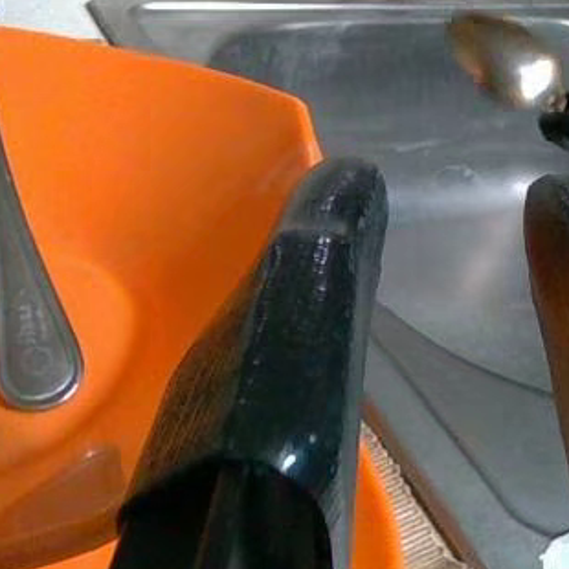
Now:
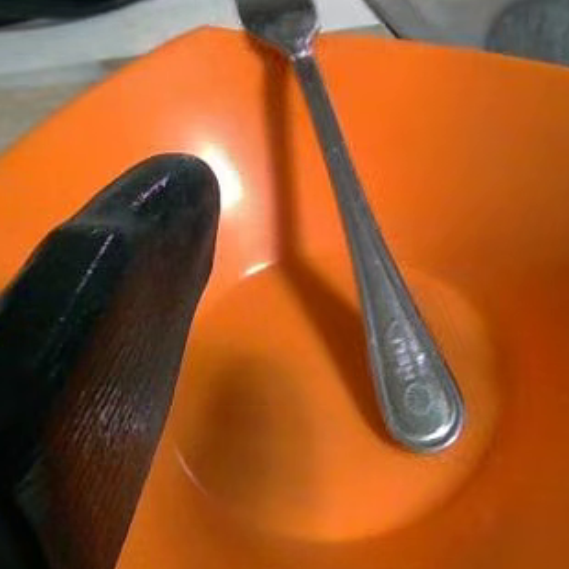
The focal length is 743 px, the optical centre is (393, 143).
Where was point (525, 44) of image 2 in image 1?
[252, 75]
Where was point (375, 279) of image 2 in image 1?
[9, 253]
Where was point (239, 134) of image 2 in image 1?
out of view
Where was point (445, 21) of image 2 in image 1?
[167, 42]
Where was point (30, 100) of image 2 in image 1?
out of view
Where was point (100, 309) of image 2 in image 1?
on the gripper
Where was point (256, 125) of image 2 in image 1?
out of view
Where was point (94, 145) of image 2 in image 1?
out of view
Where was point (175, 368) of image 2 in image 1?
on the gripper
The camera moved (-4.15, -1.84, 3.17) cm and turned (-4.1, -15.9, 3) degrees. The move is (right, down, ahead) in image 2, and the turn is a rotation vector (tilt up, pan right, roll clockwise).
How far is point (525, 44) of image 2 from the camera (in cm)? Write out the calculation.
Match in image 1: (252, 75)
Lens distortion: small
Corrected for the turn = (252, 75) rotated by (4.1, 15.9, -3) degrees = (455, 24)
Parallax in x = 455 - 525 = -70 px
Pixels from centre = 455 - 393 = 62 px
Depth = (focal length * move right - pixels from centre * move ahead) / parallax = (743 * (-4.15) - 62 * 3.17) / (-70) = (-3083.45 - 196.54) / (-70) = -3279.99 / (-70) = 46.9 cm
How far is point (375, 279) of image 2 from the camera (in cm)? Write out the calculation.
Match in image 1: (9, 253)
Lens distortion: small
Corrected for the turn = (9, 253) rotated by (4.1, 15.9, -3) degrees = (249, 204)
Parallax in x = 249 - 375 = -126 px
Pixels from centre = 249 - 393 = -144 px
Depth = (focal length * move right - pixels from centre * move ahead) / parallax = (743 * (-4.15) - (-144) * 3.17) / (-126) = (-3083.45 - (-456.48)) / (-126) = -2626.97 / (-126) = 20.8 cm
